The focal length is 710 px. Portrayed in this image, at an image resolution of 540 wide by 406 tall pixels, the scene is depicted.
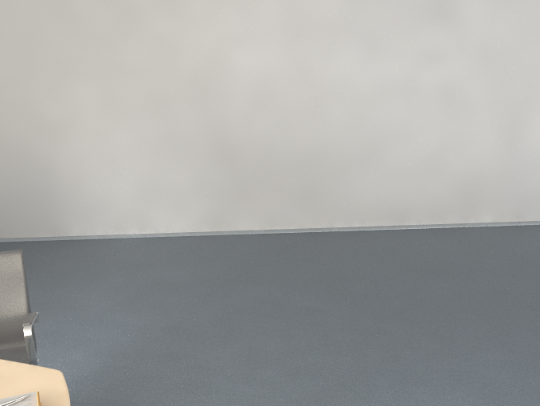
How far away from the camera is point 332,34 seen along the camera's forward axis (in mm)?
6604

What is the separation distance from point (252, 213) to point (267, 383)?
9.37 feet

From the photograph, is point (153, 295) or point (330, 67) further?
point (330, 67)

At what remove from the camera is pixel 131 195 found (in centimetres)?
710

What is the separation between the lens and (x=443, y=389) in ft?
14.2

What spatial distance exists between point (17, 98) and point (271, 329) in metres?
3.53

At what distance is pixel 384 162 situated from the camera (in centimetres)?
696

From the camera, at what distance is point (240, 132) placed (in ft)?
22.6

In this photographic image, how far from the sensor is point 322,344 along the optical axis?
4.94 metres

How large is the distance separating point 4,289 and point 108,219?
10.7 ft

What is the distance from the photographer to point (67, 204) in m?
7.14

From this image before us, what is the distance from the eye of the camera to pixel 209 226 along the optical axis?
23.6 feet

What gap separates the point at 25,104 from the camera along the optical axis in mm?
6842

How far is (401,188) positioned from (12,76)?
3.91 m

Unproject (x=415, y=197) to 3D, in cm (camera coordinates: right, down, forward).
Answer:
(144, -5, 705)

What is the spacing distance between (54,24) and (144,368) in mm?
3551

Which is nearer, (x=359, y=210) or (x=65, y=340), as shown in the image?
(x=65, y=340)

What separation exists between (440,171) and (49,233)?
4.00 m

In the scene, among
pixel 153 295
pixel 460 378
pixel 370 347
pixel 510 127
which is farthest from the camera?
pixel 510 127

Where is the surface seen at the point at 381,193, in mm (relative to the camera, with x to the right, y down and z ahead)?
(1108, -92, 7050)

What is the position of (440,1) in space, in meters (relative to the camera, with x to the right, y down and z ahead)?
(1.53, -1.80, 6.50)

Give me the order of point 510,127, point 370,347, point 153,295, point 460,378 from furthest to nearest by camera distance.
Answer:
point 510,127
point 153,295
point 370,347
point 460,378

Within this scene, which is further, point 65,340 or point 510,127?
point 510,127
